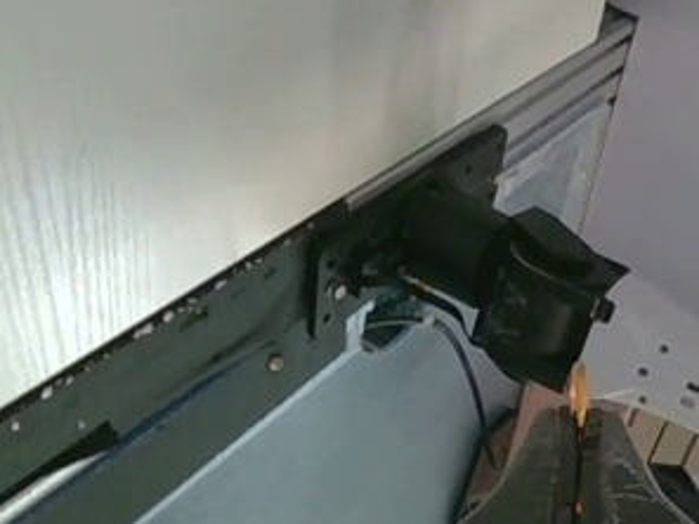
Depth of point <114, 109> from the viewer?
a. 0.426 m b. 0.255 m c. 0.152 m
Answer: a
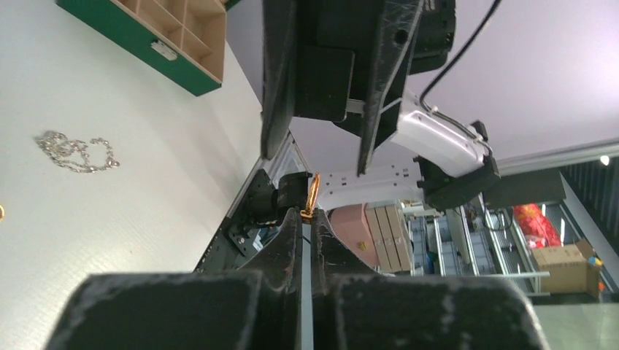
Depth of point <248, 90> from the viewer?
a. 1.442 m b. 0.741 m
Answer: b
